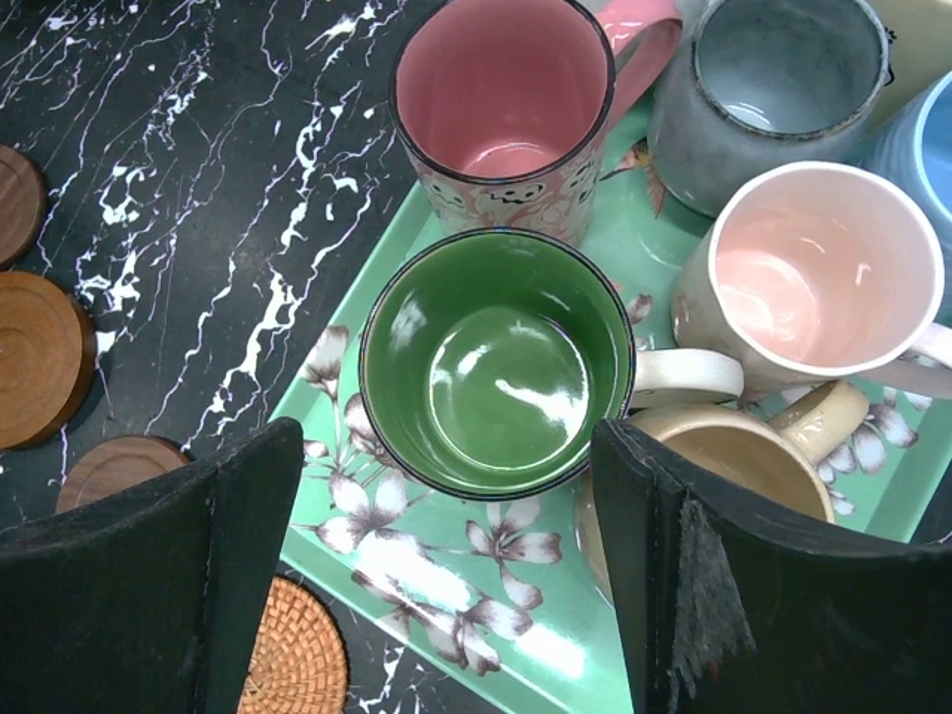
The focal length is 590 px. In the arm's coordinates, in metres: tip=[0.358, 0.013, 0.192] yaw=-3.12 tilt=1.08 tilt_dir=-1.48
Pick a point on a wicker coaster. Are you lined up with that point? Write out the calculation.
Wicker coaster: pixel (299, 662)
Going straight down, the gripper lands at: (491, 455)
Offset right in the image ≈ -0.105 m
Offset up in the image ≈ -0.109 m
Image right, in the arm's axes = (cos(yaw), sin(yaw)) = (cos(-3.12), sin(-3.12)) = (-1.000, -0.022)
Image up, in the arm's axes = (-sin(yaw), cos(yaw)) = (0.022, -1.000)
Move = offset right × image right + offset up × image up = -0.105 × (-1.000, -0.022) + (-0.109) × (0.022, -1.000) = (0.103, 0.111) m
New position = tip + move = (0.358, 0.013) + (0.103, 0.111) = (0.461, 0.124) m
Distance to move = √(0.103² + 0.111²) = 0.151 m
Lined up (within 0.02 m)? 0.151 ≥ 0.02, so no
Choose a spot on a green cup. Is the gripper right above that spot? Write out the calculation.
Green cup: pixel (497, 345)
Going straight down, the gripper lands at: (491, 455)
Offset right in the image ≈ 0.003 m
Offset up in the image ≈ 0.058 m
Image right, in the arm's axes = (cos(yaw), sin(yaw)) = (cos(-3.12), sin(-3.12)) = (-1.000, -0.022)
Image up, in the arm's axes = (-sin(yaw), cos(yaw)) = (0.022, -1.000)
Move = offset right × image right + offset up × image up = 0.003 × (-1.000, -0.022) + 0.058 × (0.022, -1.000) = (-0.002, -0.058) m
New position = tip + move = (0.358, 0.013) + (-0.002, -0.058) = (0.356, -0.045) m
Distance to move = √((-0.002)² + (-0.058)²) = 0.058 m
Lined up (within 0.02 m)? 0.058 ≥ 0.02, so no
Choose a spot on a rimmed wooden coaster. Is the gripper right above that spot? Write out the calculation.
Rimmed wooden coaster: pixel (48, 335)
Going straight down, the gripper lands at: (491, 455)
Offset right in the image ≈ -0.268 m
Offset up in the image ≈ 0.074 m
Image right, in the arm's axes = (cos(yaw), sin(yaw)) = (cos(-3.12), sin(-3.12)) = (-1.000, -0.022)
Image up, in the arm's axes = (-sin(yaw), cos(yaw)) = (0.022, -1.000)
Move = offset right × image right + offset up × image up = -0.268 × (-1.000, -0.022) + 0.074 × (0.022, -1.000) = (0.270, -0.068) m
New position = tip + move = (0.358, 0.013) + (0.270, -0.068) = (0.628, -0.055) m
Distance to move = √(0.270² + (-0.068)²) = 0.278 m
Lined up (within 0.02 m)? 0.278 ≥ 0.02, so no
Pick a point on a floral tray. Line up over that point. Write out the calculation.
Floral tray: pixel (487, 586)
Going straight down, the gripper lands at: (491, 455)
Offset right in the image ≈ -0.004 m
Offset up in the image ≈ -0.068 m
Image right, in the arm's axes = (cos(yaw), sin(yaw)) = (cos(-3.12), sin(-3.12)) = (-1.000, -0.022)
Image up, in the arm's axes = (-sin(yaw), cos(yaw)) = (0.022, -1.000)
Move = offset right × image right + offset up × image up = -0.004 × (-1.000, -0.022) + (-0.068) × (0.022, -1.000) = (0.003, 0.068) m
New position = tip + move = (0.358, 0.013) + (0.003, 0.068) = (0.361, 0.081) m
Distance to move = √(0.003² + 0.068²) = 0.068 m
Lined up to begin with (within 0.02 m)? 0.068 ≥ 0.02, so no
